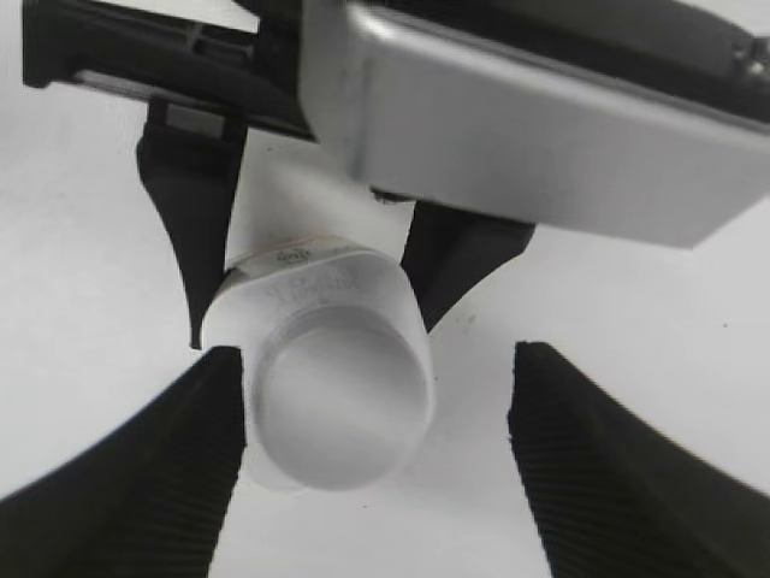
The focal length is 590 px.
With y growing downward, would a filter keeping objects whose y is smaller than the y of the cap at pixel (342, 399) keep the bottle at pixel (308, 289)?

yes

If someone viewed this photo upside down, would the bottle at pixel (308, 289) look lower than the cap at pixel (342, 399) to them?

yes

